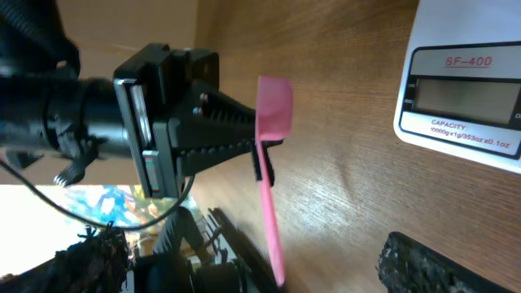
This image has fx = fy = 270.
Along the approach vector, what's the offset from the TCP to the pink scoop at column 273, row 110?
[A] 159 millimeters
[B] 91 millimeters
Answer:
B
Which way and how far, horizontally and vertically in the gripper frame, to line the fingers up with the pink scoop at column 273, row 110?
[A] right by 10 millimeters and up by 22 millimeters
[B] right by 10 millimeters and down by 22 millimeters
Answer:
A
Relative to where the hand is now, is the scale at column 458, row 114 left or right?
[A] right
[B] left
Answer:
A
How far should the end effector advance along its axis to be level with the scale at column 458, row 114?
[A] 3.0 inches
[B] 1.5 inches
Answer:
A
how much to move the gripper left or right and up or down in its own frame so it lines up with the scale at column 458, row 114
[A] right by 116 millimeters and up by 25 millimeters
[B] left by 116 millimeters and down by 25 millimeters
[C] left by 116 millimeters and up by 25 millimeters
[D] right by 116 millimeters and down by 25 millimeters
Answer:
A
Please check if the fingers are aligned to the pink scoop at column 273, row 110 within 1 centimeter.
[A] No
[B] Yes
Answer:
A
